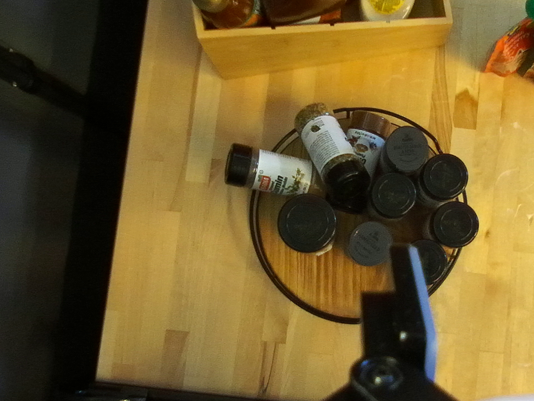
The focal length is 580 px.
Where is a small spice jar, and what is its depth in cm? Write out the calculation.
Position in the image: (450, 230)
Endpoints: (433, 212), (474, 236)
Apparent size = √((474 - 433)² + (236 - 212)²) = 48 px
Physical size ≈ 4.5 cm
Depth = focal length · physical size / apparent size = 580 · 4.5 / 48 = 54.4 cm
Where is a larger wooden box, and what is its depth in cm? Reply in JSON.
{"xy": [252, 50], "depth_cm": 62.5}
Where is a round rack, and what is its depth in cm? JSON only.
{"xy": [318, 280], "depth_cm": 66.3}
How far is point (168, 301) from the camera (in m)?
0.68
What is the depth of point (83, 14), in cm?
86.5
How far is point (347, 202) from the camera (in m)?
0.59
